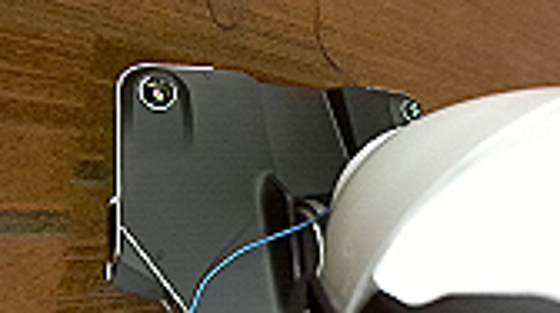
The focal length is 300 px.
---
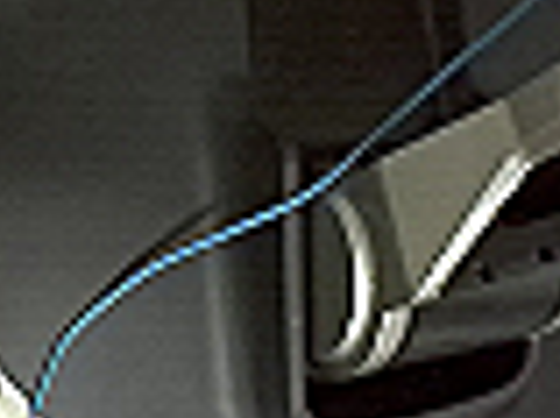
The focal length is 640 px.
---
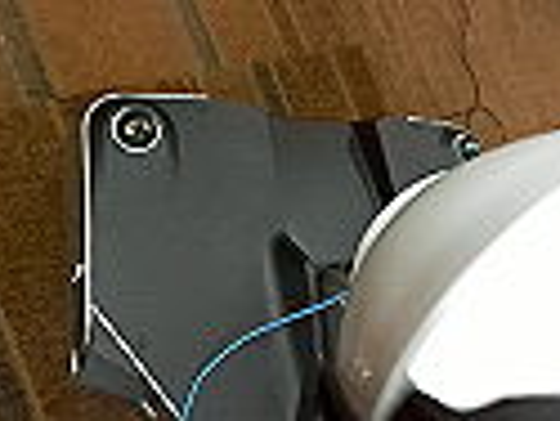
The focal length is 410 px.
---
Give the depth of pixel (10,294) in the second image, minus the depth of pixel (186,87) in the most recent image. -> -48.3 cm.
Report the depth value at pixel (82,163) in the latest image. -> 43.4 cm.
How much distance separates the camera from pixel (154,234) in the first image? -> 39.9 cm.
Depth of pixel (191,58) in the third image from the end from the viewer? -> 74.9 cm.
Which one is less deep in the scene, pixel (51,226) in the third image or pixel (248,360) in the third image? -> Pixel (248,360) in the third image.
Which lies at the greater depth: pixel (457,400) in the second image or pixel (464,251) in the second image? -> Pixel (457,400) in the second image.
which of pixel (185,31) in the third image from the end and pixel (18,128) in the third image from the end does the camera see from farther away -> Pixel (185,31) in the third image from the end.
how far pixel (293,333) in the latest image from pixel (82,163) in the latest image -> 29.2 cm.
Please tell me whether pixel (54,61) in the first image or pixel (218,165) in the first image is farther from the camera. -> Pixel (54,61) in the first image.
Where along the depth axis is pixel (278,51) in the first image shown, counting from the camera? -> 81.6 cm.
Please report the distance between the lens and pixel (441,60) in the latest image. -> 121.3 cm.
